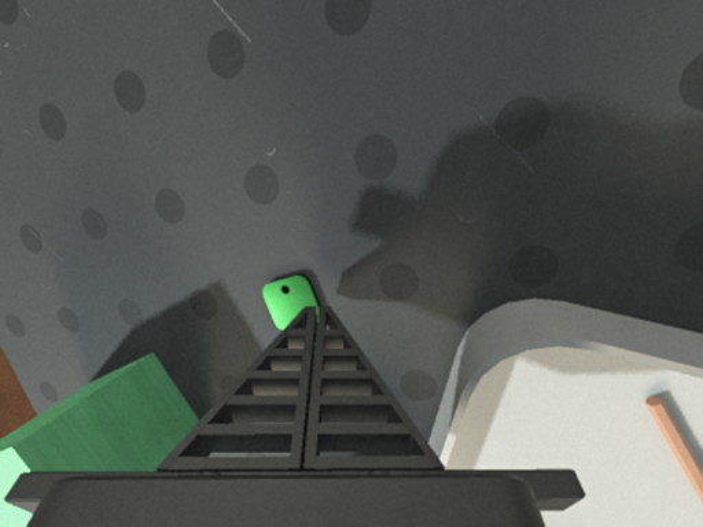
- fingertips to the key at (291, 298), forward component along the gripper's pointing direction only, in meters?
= 0.011
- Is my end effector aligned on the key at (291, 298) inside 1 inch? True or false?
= true
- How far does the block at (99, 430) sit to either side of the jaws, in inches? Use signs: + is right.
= -3.6
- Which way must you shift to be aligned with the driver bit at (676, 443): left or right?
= right
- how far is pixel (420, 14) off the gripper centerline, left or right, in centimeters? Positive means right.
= 3.3
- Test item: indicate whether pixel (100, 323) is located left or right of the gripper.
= left
